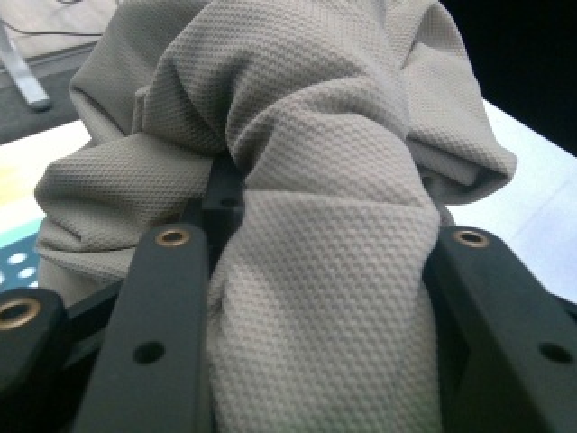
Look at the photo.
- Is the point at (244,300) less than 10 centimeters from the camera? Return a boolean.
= true
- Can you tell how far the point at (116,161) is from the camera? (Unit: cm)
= 10.3
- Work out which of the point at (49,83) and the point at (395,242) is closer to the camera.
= point at (395,242)
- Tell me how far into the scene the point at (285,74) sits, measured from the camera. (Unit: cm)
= 8.3
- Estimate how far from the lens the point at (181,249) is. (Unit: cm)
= 7.4
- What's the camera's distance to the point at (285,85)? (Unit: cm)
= 8.4
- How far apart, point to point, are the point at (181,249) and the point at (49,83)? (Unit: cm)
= 174.5
